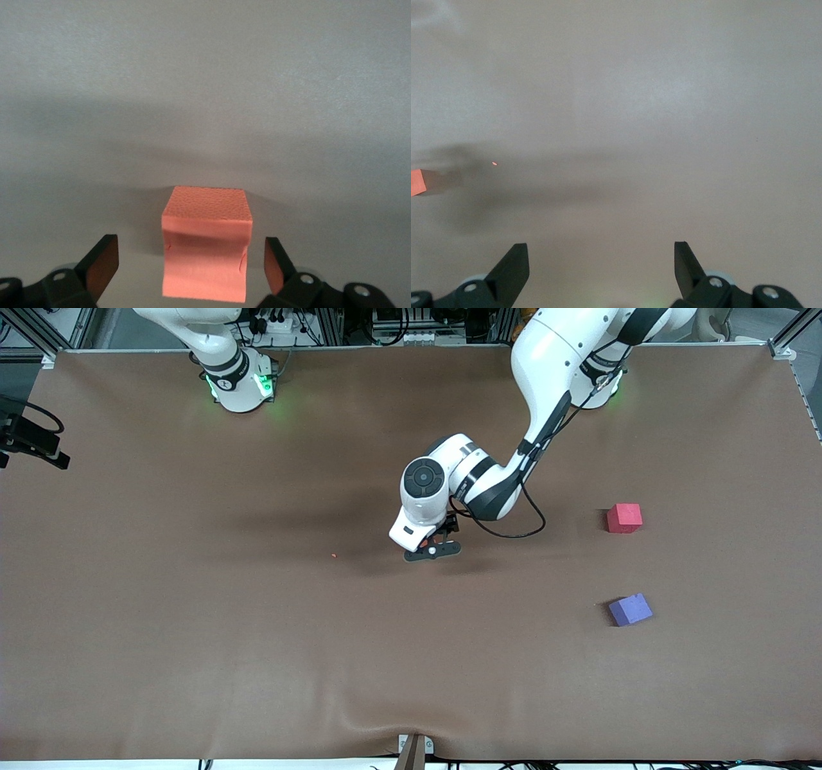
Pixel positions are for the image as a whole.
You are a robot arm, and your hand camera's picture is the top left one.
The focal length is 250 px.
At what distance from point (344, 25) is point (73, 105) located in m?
0.22

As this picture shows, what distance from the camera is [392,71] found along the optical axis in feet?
0.61

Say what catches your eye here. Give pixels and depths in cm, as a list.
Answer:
- orange block (205,246): 16.2 cm

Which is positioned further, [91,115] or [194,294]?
[91,115]

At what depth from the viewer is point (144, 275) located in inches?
9.13

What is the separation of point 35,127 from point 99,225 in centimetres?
10.0

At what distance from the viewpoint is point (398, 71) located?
0.19 m

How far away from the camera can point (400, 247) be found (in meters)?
0.21

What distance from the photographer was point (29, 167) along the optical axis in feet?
0.71

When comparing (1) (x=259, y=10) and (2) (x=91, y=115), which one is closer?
(1) (x=259, y=10)

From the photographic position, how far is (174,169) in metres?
0.21

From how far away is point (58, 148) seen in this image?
0.21 meters

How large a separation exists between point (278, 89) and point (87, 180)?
0.18 m

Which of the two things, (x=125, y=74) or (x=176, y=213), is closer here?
(x=176, y=213)

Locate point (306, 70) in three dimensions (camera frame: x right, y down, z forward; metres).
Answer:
(0.076, -0.066, 0.189)

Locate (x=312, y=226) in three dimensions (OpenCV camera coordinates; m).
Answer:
(0.091, 0.061, 0.215)

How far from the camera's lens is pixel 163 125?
203mm

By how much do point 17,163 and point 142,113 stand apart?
121 mm
